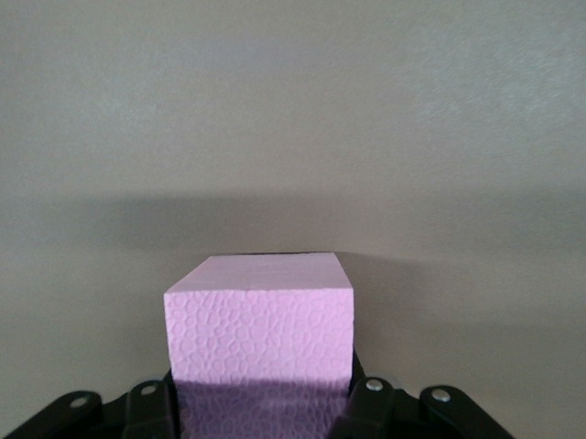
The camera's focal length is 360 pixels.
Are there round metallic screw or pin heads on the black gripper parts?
Yes, round metallic heads are visible on the black parts.
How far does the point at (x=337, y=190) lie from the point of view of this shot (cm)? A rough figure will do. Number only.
17
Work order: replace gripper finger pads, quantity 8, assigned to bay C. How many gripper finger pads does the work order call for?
8 finger pads
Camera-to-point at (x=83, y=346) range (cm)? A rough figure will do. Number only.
20
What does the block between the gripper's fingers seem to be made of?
Foam, by the look of it
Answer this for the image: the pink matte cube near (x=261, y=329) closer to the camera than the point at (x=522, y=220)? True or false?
true
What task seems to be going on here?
A gripper seems to be grasping or holding a block.
